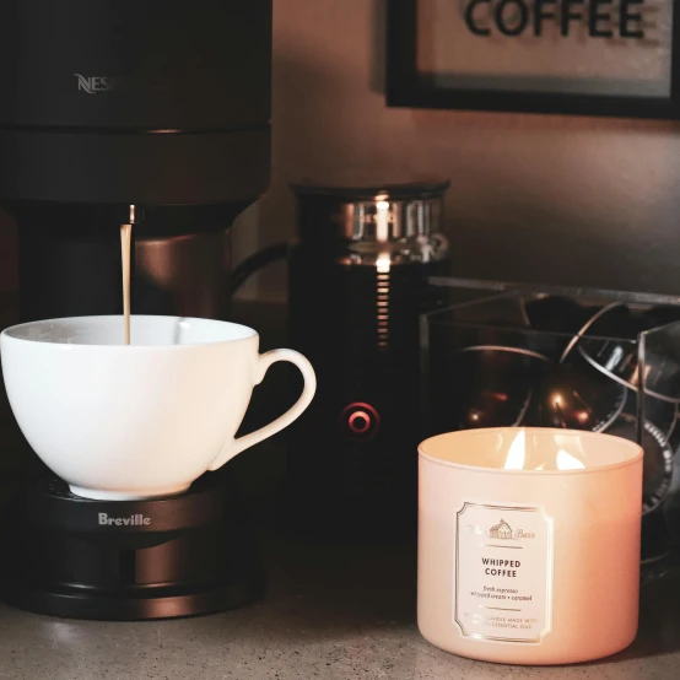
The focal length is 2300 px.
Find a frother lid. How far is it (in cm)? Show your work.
Position in the image: (373, 212)
Opposite edges: (298, 211), (442, 212)
Size in pixels = √((442 − 298)² + (212 − 211)²) = 144 px
Actual size ≈ 7.7 cm
Distance from the camera = focal length × actual size ÷ size in pixels = 2300 × 7.7 ÷ 144 = 123.0 cm
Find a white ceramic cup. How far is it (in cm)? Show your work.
Position in the image: (138, 399)
Opposite edges: (10, 399), (312, 397)
Size in pixels = √((312 − 10)² + (399 − 397)²) = 302 px
Actual size ≈ 14.2 cm
Distance from the camera = focal length × actual size ÷ size in pixels = 2300 × 14.2 ÷ 302 = 108.1 cm
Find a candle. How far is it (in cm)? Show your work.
Position in the image: (529, 545)
Opposite edges: (519, 430), (537, 663)
Size in pixels = √((537 − 519)² + (663 − 430)²) = 234 px
Actual size ≈ 10.7 cm
Distance from the camera = focal length × actual size ÷ size in pixels = 2300 × 10.7 ÷ 234 = 105.2 cm
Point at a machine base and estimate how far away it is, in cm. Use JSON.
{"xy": [125, 556], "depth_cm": 110.7}
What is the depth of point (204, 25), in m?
1.079
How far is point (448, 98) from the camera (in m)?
1.366
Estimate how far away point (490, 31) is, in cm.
134.1
